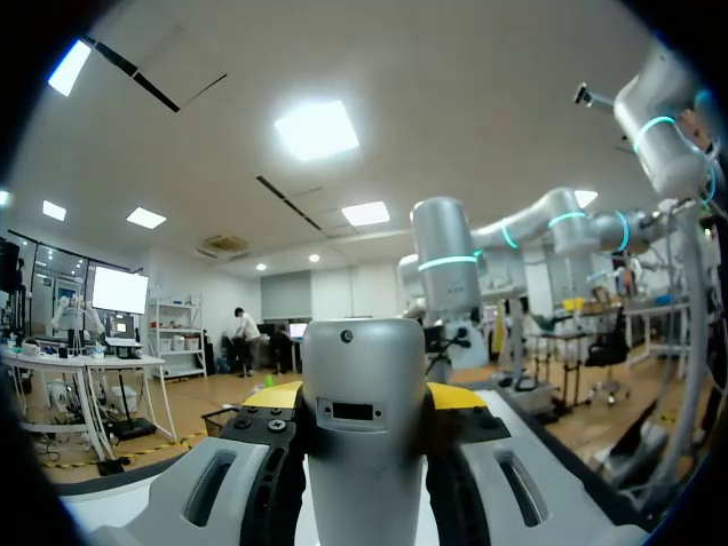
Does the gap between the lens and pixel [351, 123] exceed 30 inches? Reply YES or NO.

YES

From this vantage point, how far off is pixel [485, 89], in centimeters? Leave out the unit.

136.7

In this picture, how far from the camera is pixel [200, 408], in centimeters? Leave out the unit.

216.3

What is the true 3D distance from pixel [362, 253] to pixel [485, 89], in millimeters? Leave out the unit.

3965

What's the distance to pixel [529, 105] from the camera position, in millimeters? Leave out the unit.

1404

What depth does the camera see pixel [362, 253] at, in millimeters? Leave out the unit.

5038

